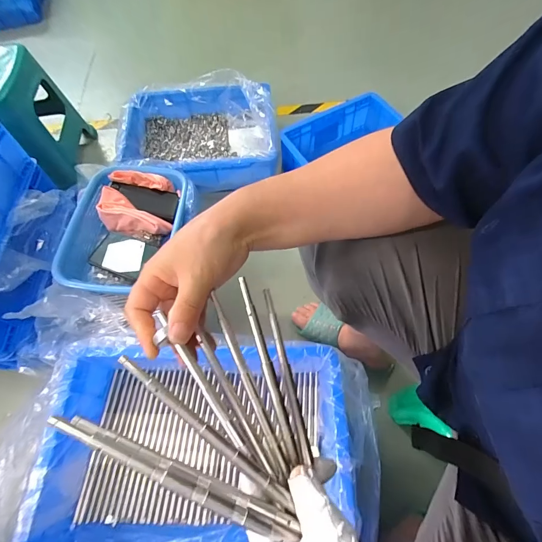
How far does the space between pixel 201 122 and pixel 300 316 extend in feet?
2.265

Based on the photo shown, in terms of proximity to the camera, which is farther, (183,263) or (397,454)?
(397,454)

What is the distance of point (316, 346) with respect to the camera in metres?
0.483

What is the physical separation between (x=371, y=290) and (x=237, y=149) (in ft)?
2.382

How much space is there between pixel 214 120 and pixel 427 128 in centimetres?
87.4

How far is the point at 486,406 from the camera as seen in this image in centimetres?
22.0

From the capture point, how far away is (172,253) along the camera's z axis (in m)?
0.251

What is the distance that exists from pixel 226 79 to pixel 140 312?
0.894 metres

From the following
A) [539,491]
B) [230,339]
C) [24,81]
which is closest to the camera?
[539,491]

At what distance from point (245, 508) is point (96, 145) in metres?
1.129

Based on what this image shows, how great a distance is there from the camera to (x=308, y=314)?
27.49 inches

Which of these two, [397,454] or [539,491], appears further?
[397,454]

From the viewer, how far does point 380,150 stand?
0.282 meters

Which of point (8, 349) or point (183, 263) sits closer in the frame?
point (183, 263)

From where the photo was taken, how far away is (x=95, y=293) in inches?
23.32

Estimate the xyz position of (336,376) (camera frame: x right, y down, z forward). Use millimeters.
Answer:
(93, 150, 462)

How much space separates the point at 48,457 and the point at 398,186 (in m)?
0.541

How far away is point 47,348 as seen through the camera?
1.930 feet

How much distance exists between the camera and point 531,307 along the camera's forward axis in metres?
0.187

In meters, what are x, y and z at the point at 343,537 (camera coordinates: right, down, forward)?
(0.042, 0.154, 0.188)

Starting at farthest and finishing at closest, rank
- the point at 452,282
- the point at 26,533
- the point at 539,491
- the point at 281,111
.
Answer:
the point at 281,111
the point at 26,533
the point at 452,282
the point at 539,491

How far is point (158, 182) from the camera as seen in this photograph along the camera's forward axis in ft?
2.290

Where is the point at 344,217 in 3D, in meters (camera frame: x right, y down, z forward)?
(0.065, -0.048, 0.292)
